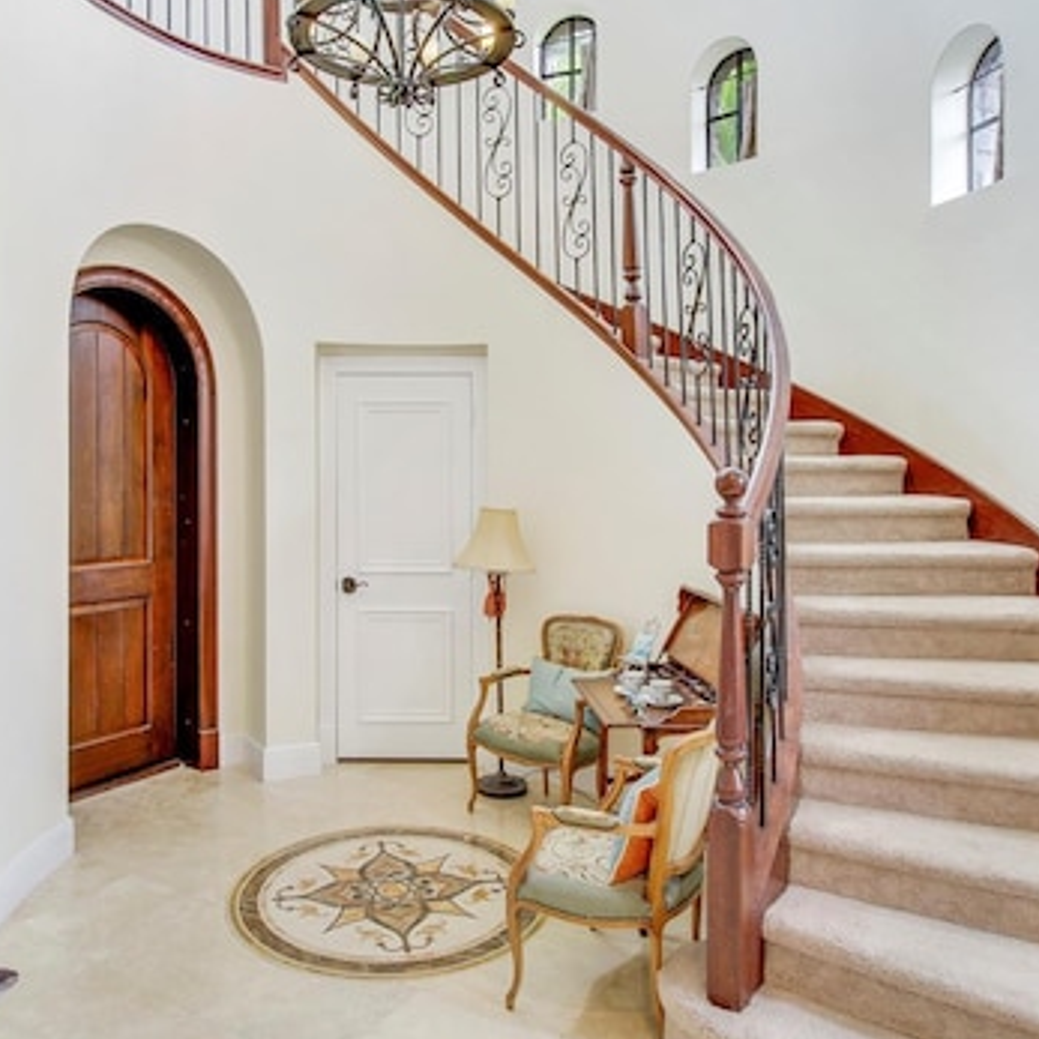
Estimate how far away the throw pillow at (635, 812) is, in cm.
272.7
